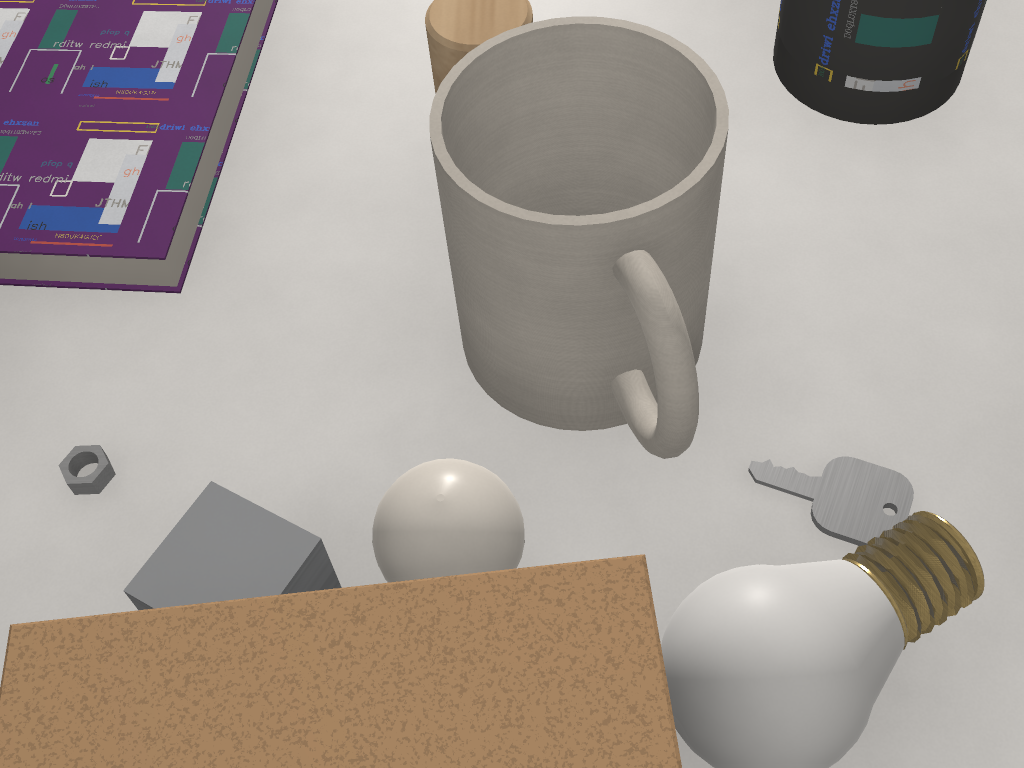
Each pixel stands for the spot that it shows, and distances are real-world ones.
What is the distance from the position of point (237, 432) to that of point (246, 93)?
150 millimetres

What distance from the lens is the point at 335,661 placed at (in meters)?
0.22

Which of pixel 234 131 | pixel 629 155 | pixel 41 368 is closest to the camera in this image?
pixel 629 155

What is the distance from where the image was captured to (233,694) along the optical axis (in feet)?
0.72

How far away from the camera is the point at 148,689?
222mm

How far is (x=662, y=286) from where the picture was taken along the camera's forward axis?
27.9 cm

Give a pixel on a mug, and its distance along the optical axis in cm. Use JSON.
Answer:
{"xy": [568, 275], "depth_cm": 29.2}

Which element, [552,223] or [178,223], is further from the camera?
[178,223]

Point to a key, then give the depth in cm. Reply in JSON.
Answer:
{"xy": [844, 496], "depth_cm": 33.0}

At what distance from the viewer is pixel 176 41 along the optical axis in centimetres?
43.5

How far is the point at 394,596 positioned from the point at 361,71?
270mm

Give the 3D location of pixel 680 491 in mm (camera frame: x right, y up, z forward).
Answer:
(48, -30, 337)

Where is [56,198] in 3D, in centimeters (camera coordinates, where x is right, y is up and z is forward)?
(-15.0, 6.1, 39.3)

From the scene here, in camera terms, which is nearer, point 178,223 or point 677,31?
point 178,223

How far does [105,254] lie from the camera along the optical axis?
0.38m

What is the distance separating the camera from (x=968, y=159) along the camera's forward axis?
40.3 cm

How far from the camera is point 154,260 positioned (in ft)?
1.25

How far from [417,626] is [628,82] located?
0.17 metres

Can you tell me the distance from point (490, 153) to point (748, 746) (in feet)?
0.58
